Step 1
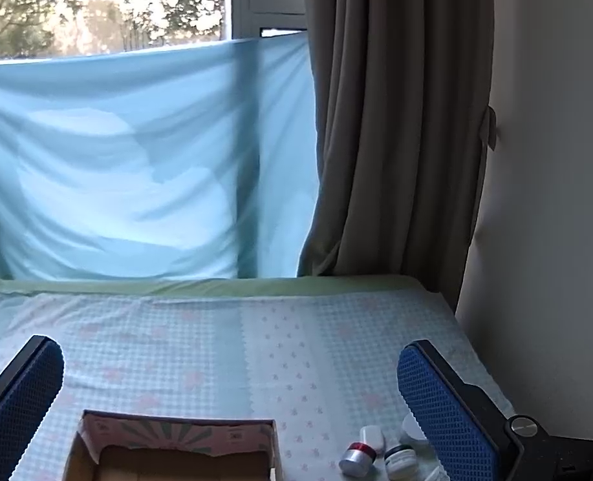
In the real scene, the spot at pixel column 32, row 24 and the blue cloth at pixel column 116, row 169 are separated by twenty-one inches, point to point.
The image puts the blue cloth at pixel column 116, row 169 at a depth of forty-two inches.
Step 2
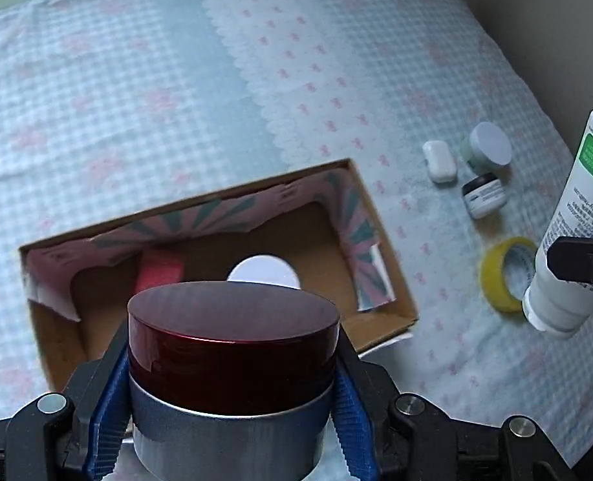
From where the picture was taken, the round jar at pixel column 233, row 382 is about three inches away.
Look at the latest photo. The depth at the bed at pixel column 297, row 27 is twenty inches.
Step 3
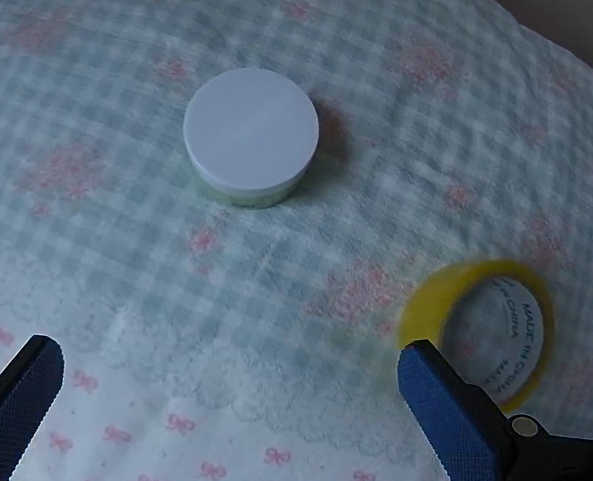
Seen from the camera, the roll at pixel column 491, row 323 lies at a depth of nine inches.
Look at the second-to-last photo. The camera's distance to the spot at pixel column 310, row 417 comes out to four inches.
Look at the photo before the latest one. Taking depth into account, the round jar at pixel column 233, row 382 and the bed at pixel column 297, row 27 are twenty-two inches apart.
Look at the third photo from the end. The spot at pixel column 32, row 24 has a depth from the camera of thirty-four inches.
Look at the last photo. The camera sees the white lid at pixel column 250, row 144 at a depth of seven inches.
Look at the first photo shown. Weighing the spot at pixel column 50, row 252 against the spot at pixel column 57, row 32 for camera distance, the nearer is the spot at pixel column 57, row 32.
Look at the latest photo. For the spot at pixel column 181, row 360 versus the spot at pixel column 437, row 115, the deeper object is the spot at pixel column 437, row 115.
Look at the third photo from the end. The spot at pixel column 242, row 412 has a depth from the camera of twenty-seven inches.
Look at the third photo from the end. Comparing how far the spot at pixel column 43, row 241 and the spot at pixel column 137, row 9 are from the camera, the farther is the spot at pixel column 43, row 241.
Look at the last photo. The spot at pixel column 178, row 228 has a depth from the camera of eight inches.
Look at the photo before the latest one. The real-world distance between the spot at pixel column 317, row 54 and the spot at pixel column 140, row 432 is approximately twenty-one inches.
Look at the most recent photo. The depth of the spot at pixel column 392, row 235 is nine inches.
